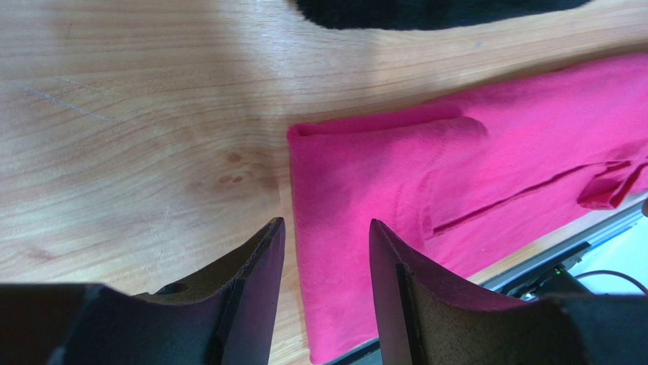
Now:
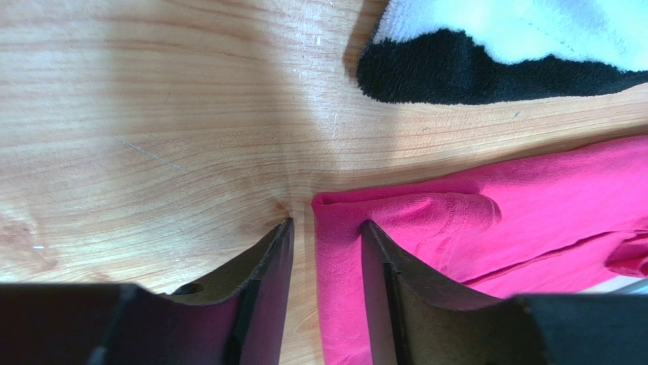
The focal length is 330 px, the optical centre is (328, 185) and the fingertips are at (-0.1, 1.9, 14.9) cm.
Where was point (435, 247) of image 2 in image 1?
[417, 185]
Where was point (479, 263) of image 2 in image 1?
[461, 202]
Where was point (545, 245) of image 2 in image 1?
[524, 181]
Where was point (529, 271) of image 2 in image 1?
[509, 210]
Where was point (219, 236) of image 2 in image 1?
[169, 197]
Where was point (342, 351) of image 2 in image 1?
[321, 295]
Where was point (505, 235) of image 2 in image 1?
[486, 171]
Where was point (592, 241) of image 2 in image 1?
[567, 176]
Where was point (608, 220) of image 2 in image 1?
[581, 153]
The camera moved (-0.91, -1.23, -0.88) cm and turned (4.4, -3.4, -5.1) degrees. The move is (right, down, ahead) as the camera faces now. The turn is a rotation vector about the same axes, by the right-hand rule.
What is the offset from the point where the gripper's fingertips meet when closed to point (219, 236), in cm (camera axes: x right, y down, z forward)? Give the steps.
Match in image 1: (169, 197)
Lens distortion: small
Corrected for the turn = (169, 197) rotated by (-4.4, 3.4, 5.1) degrees = (190, 209)
Disparity in x = 190 - 219 = -29 px
Pixels from centre = 190 - 328 = -138 px
Depth = (focal length × move right - pixels from centre × move ahead) / disparity = (330 × (-0.91) - (-138) × (-0.88)) / (-29) = (-300.3 - 121.44) / (-29) = -421.74 / (-29) = 14.5 cm
Right of the camera = (x - centre x) × depth / focal length = (219 - 328) × 14.5 / 330 = -4.8 cm
Down from the camera = (y - centre y) × depth / focal length = (236 - 185) × 14.5 / 330 = 2.2 cm
From the fingertips = (right, down, depth) - fingertips = (-4.8, 2.2, 14.5) - (-0.1, 1.9, 14.9) = (-4.7, 0.3, -0.4) cm
Between the fingers? maybe
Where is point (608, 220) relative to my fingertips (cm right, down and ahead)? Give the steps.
Match in image 1: (581, 153)
Lens distortion: small, but the parallax is too slight for a reliable depth
Depth ≈ 26.0 cm
Right of the camera ≈ 22.4 cm
Down from the camera ≈ 2.8 cm
From the fingertips = (right, down, depth) - fingertips = (22.4, 2.8, 26.0) - (-0.1, 1.9, 14.9) = (22.5, 0.9, 11.1) cm
Between the fingers? no
